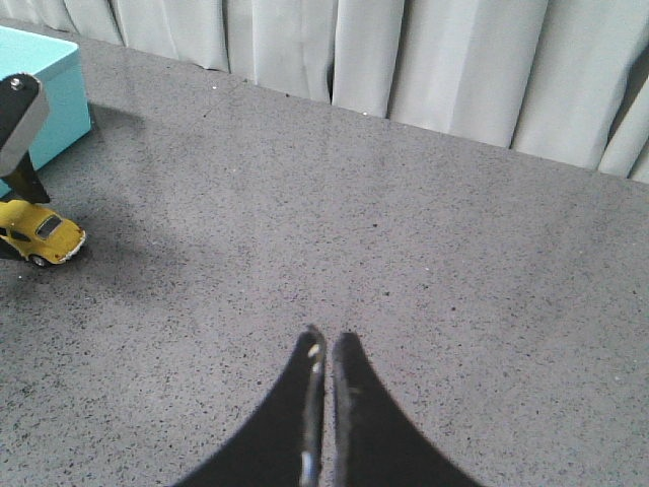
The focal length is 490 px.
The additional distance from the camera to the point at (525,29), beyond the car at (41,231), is 4.2 inches.
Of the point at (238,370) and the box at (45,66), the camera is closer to the point at (238,370).
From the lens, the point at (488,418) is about 14.8 inches away.
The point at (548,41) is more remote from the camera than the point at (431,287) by 3.8 inches.
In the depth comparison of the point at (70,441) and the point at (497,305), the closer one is the point at (70,441).
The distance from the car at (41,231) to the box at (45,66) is 7.1 inches.
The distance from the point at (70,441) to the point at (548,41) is 23.5 inches.
